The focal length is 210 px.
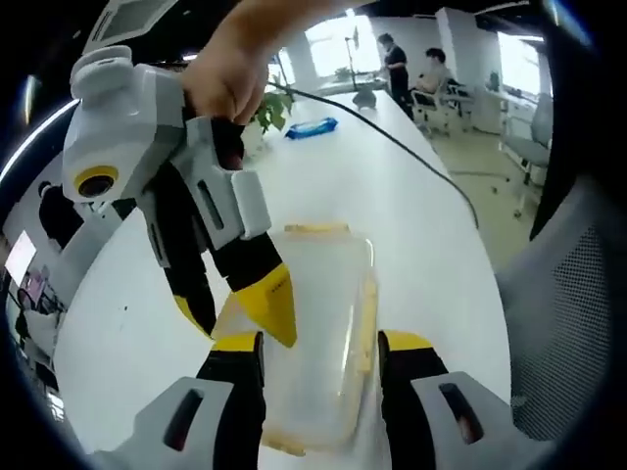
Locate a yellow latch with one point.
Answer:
(313, 228)

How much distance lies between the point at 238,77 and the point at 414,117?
2994 millimetres

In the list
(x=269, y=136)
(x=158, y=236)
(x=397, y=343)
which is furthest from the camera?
(x=269, y=136)

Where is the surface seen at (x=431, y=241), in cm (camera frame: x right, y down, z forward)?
(14.3, 0.8, 24.0)

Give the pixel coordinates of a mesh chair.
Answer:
[578,284]

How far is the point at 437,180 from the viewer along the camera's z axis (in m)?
0.33

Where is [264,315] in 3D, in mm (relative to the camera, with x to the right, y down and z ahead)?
(-27, 39, 93)

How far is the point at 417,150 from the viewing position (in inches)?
16.78

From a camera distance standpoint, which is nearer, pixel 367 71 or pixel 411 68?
pixel 411 68

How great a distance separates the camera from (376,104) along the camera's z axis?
0.89m

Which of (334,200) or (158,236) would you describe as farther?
(334,200)

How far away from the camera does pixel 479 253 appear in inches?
8.15

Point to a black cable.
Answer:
(410, 148)

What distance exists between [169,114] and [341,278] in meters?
0.22

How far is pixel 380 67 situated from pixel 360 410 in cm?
413.6

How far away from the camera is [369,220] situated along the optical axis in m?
0.29

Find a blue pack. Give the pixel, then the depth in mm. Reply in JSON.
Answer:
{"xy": [312, 126], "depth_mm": 640}

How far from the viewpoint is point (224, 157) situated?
8.7 centimetres

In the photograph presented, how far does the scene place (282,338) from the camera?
9.8 centimetres

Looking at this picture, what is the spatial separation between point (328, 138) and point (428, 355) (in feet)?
2.03

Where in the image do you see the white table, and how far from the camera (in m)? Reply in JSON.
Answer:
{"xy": [421, 215], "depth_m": 0.275}

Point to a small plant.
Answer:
(265, 103)

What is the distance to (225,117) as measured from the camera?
3.54 inches
